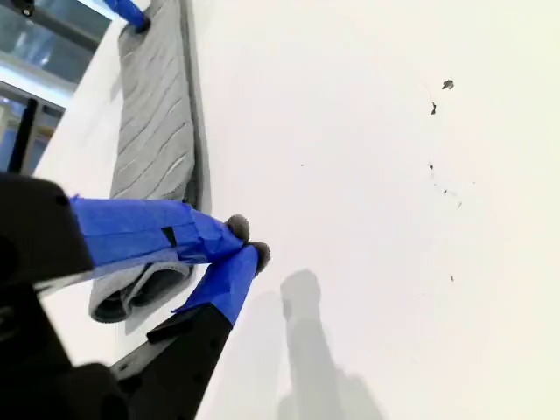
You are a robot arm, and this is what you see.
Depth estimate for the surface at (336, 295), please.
Looks like 154 mm.

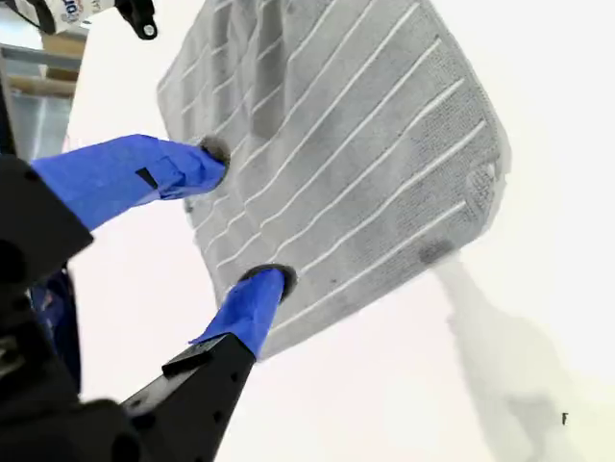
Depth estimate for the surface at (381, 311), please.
Looks like 249 mm.

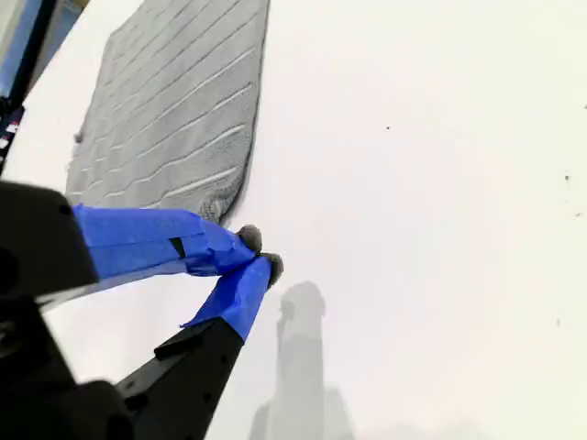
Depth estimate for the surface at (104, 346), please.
Looks like 268 mm.

